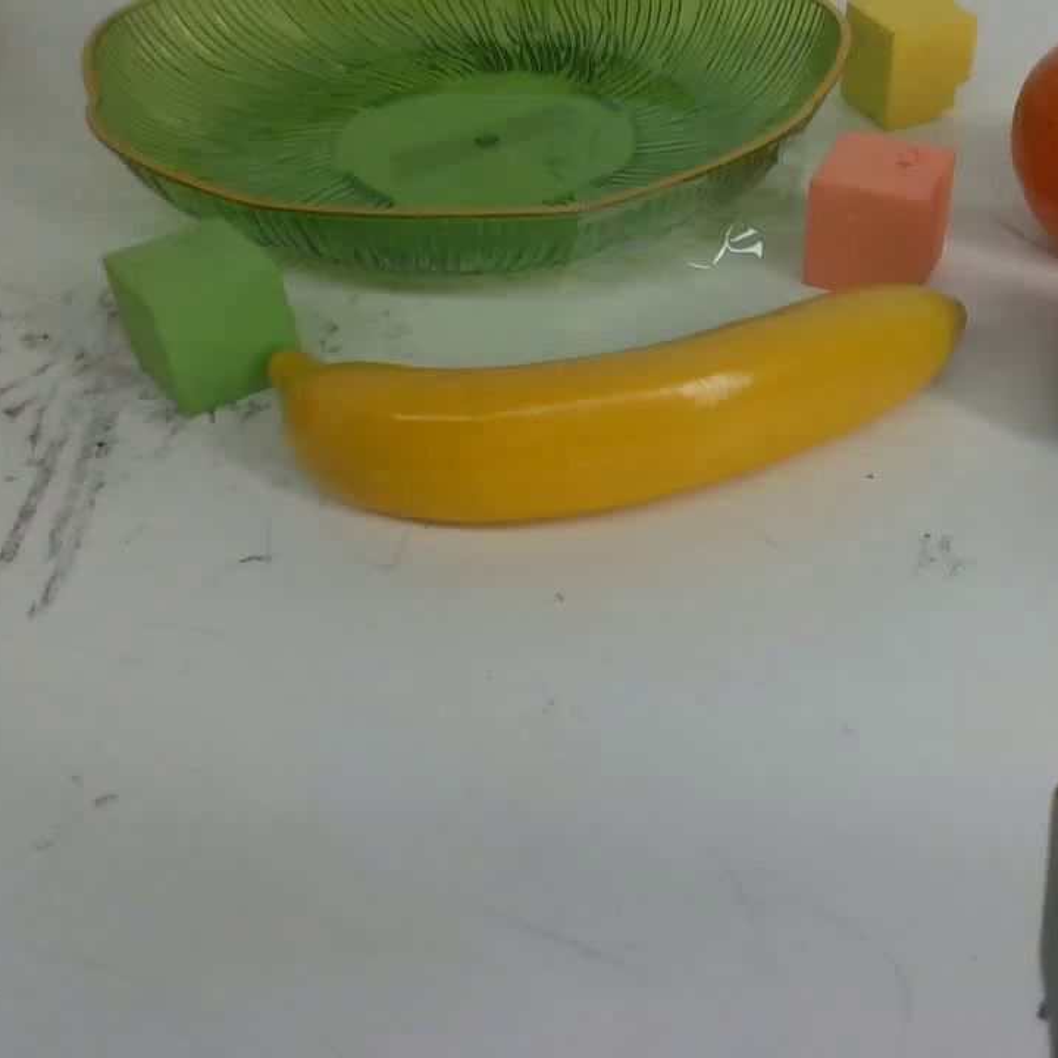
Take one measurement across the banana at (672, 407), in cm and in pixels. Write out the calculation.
Real size ~ 16.4 cm
Edge pixels: (292, 448), (934, 379)
Size in the image = sqrt((934 - 292)**2 + (448 - 379)**2) = 646 px
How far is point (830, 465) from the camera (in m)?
0.344
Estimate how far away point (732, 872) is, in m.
0.253
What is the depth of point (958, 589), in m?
0.310
